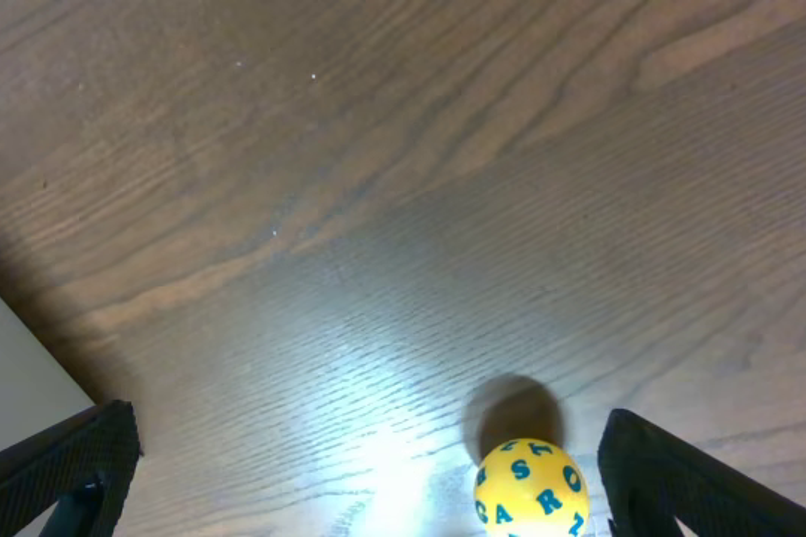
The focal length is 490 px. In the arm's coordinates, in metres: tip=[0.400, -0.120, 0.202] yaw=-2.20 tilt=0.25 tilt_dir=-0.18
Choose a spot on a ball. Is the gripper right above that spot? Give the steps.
Ball: at (533, 501)
Where the gripper would land: (401, 253)
Error right in the picture ≈ 0.077 m
Error up in the picture ≈ -0.127 m
Picture right, in the arm's axes = (cos(yaw), sin(yaw)) = (cos(-2.20), sin(-2.20)) = (-0.589, -0.808)
Picture up, in the arm's axes = (-sin(yaw), cos(yaw)) = (0.808, -0.589)
Move = error right · picture right + error up · picture up = 0.077 · (-0.589, -0.808) + (-0.127) · (0.808, -0.589) = (-0.148, 0.013) m
Target = tip + move = (0.400, -0.120) + (-0.148, 0.013) = (0.252, -0.107) m
Length of the move = √((-0.148)² + 0.013²) = 0.149 m
Lined up (within 0.02 m)? 0.149 ≥ 0.02, so no
